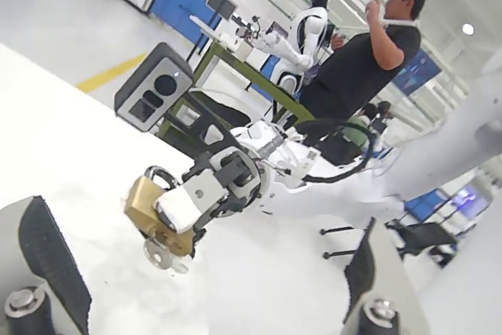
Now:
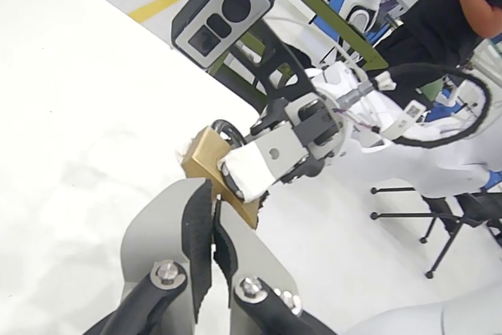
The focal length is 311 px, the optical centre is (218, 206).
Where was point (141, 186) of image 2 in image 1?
[94, 240]
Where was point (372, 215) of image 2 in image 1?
[324, 254]
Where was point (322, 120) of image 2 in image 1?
[237, 166]
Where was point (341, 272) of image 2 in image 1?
[303, 314]
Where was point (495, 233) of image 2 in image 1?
[438, 260]
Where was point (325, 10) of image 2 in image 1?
[257, 77]
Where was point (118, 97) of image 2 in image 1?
[69, 161]
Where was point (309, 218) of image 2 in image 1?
[266, 264]
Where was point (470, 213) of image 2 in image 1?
[410, 243]
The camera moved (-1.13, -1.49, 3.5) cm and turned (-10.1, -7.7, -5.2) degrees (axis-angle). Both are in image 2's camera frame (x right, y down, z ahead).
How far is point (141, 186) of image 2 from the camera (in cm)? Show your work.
Match in image 1: (94, 240)
Lens distortion: small
Corrected for the turn = (94, 240) rotated by (10.1, 7.7, 5.2) degrees = (140, 176)
Disparity in y = 176 - 186 = -10 px
Pixels from centre = 176 - 206 = -30 px
Depth = (focal length * move down - pixels from centre * move ahead) / disparity = (311 * (-1.49) - (-30) * 3.5) / (-10) = (-463.39 - (-105)) / (-10) = -358.39 / (-10) = 35.8 cm
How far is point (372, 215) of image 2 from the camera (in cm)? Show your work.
Match in image 1: (324, 254)
Lens distortion: small
Corrected for the turn = (324, 254) rotated by (10.1, 7.7, 5.2) degrees = (369, 212)
Disparity in x = 369 - 372 = -3 px, too small to triangulate
Estimated depth: about 245.5 cm
